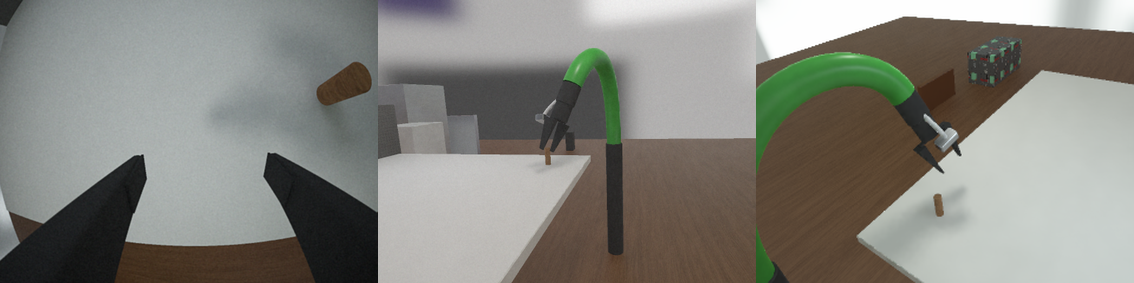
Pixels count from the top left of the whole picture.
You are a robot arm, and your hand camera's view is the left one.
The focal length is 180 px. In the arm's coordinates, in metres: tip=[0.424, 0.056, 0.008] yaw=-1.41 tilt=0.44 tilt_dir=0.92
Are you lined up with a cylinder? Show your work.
Cylinder: pixel (345, 85)
Where the gripper would land: (224, 151)
Error right in the picture: about 0.100 m
Error up in the picture: about 0.057 m
Picture right, in the arm's axes = (cos(yaw), sin(yaw)) = (cos(-1.41), sin(-1.41)) = (0.160, -0.987)
Picture up, in the arm's axes = (-sin(yaw), cos(yaw)) = (0.987, 0.160)
Move = error right * picture right + error up * picture up = 0.100 * (0.160, -0.987) + 0.057 * (0.987, 0.160) = (0.072, -0.090) m
New position = tip + move = (0.424, 0.056) + (0.072, -0.090) = (0.496, -0.034) m
Distance to move = sqrt(0.072^2 + (-0.090)^2) = 0.115 m
Lined up (within 0.02 m)? 0.115 >= 0.02, so no
